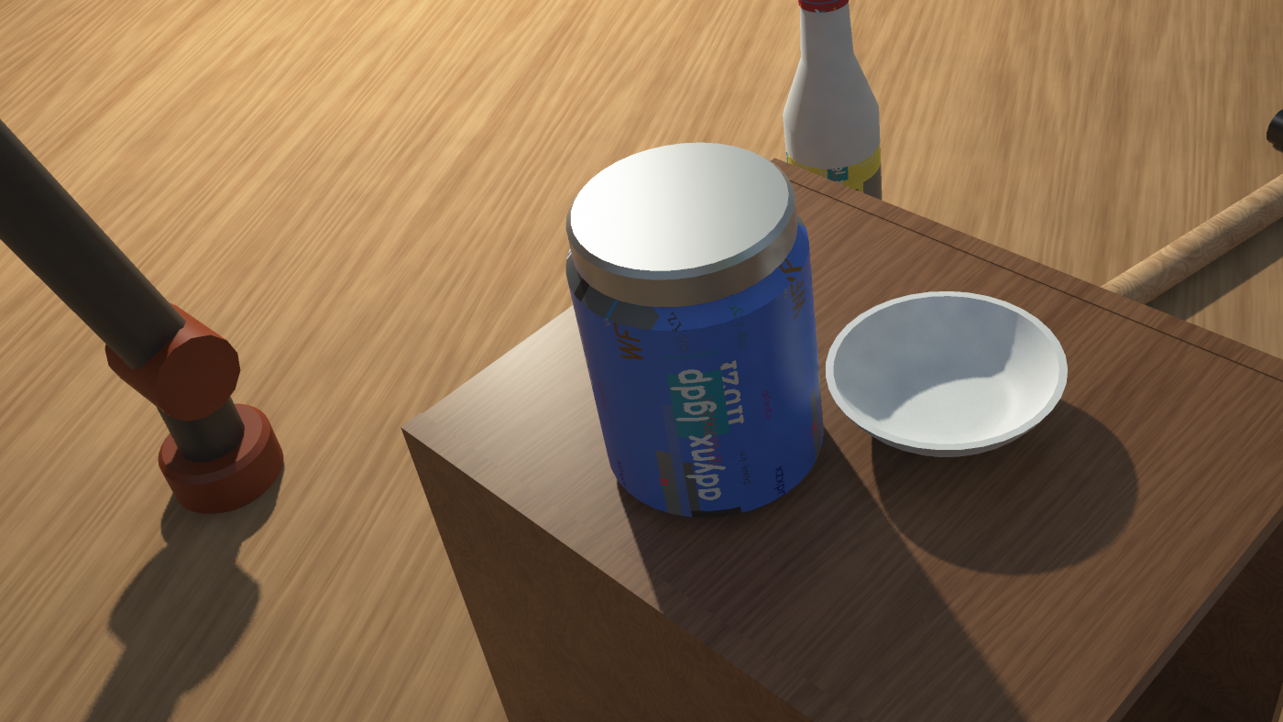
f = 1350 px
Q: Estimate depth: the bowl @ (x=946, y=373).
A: About 526 mm
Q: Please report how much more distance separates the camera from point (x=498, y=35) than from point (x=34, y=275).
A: About 199 mm
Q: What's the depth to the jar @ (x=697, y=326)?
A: About 426 mm
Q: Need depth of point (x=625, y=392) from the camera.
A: About 456 mm
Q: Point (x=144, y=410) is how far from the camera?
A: About 943 mm
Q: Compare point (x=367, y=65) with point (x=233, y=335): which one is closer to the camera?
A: Point (x=233, y=335)
